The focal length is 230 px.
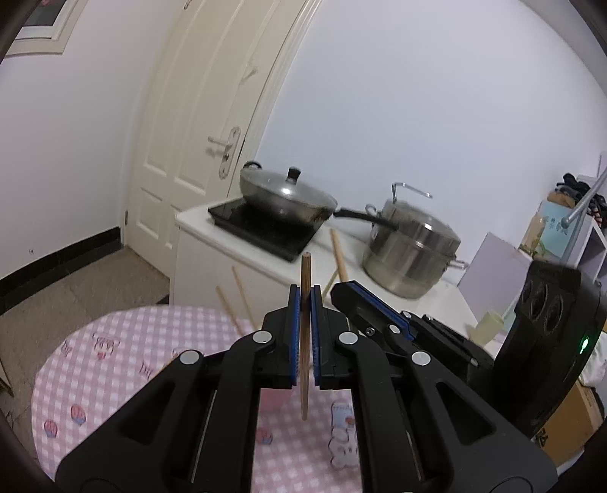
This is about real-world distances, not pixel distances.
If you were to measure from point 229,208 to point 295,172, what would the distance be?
0.226 m

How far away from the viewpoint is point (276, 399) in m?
0.263

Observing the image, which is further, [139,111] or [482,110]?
[139,111]

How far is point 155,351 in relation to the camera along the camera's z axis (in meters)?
0.288

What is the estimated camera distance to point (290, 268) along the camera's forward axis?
22.37 inches

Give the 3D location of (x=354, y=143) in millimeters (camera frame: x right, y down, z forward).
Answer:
(192, -353, 859)

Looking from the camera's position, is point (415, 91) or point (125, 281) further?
point (125, 281)

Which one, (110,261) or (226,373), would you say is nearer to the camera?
(226,373)

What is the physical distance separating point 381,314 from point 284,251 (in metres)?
0.449

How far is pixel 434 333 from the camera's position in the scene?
0.414ft

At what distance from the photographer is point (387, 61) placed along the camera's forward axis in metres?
0.718

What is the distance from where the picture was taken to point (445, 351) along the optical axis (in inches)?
4.52

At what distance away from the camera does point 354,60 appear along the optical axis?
750mm

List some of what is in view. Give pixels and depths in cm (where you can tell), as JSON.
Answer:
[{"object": "white counter", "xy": [209, 224], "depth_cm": 60.6}, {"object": "darker wooden chopstick", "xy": [305, 273]}, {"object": "black induction hob", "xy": [266, 230], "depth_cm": 61.9}, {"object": "lidded wok", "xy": [283, 193], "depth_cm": 64.2}, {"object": "pink checked table", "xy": [114, 341]}, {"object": "steel steamer pot", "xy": [410, 250], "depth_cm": 58.0}]

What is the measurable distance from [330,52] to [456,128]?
0.604 meters

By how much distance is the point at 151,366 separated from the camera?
0.856ft

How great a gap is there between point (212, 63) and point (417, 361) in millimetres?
1314

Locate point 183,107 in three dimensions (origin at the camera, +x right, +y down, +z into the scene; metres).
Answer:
(-0.640, -0.662, 0.985)
